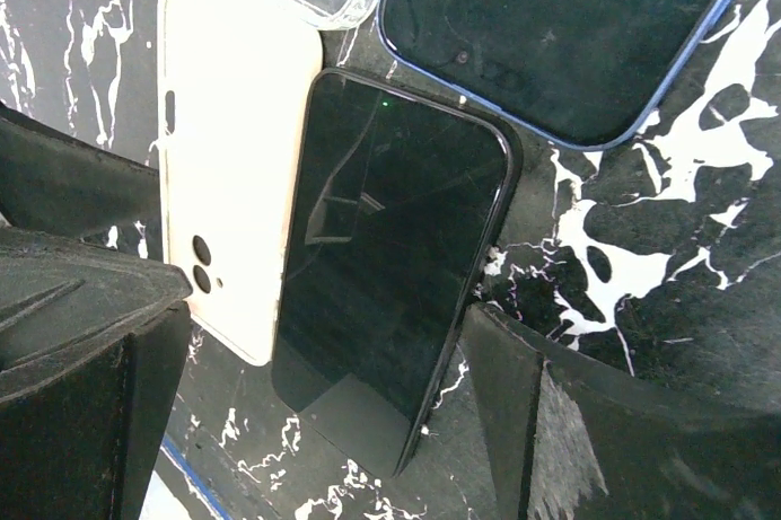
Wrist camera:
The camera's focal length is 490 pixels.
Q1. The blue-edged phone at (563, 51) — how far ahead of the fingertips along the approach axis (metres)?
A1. 0.018 m

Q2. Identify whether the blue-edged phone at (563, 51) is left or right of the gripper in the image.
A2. right

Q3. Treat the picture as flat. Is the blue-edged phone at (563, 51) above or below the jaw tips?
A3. above

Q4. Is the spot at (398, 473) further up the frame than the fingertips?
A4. no

